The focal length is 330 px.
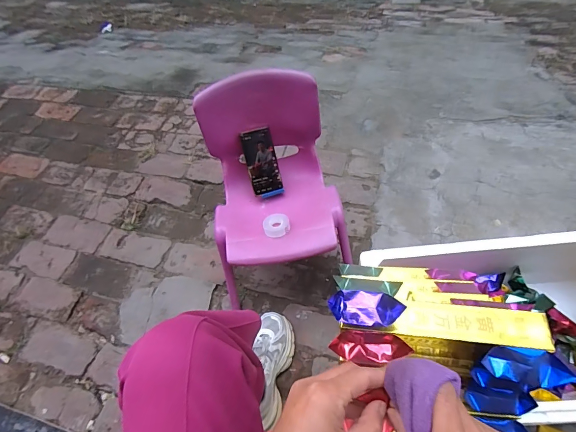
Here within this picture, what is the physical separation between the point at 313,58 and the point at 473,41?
760 mm

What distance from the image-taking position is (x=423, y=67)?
1392 millimetres

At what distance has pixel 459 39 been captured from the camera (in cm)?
156.2

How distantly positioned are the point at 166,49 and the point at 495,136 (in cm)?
158.2

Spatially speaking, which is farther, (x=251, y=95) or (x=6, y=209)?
(x=6, y=209)

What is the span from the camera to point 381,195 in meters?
1.010

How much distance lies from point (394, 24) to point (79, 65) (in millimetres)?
1605

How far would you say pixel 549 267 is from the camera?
2.317ft

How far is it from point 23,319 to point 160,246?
1.433 feet

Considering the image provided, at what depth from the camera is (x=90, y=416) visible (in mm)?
806

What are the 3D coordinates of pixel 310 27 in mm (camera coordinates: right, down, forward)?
(123, -1050, 1822)

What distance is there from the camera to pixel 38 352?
2.992 ft

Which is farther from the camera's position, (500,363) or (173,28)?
(173,28)

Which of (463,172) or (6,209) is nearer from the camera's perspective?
(463,172)

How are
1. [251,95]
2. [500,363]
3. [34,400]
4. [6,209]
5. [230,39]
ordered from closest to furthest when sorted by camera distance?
[500,363]
[251,95]
[34,400]
[6,209]
[230,39]

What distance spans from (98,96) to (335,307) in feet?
5.080

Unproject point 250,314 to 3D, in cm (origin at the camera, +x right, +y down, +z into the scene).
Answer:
(-7.6, 20.1, 66.8)

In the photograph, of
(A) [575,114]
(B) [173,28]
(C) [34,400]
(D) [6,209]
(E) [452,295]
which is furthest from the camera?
(B) [173,28]

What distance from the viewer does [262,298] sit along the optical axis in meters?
0.918

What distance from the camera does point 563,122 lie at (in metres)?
1.058

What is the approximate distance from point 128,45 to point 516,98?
6.082 ft

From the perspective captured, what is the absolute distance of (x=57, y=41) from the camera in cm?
188.2

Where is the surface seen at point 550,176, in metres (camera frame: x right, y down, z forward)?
(0.762, -0.114, 0.951)
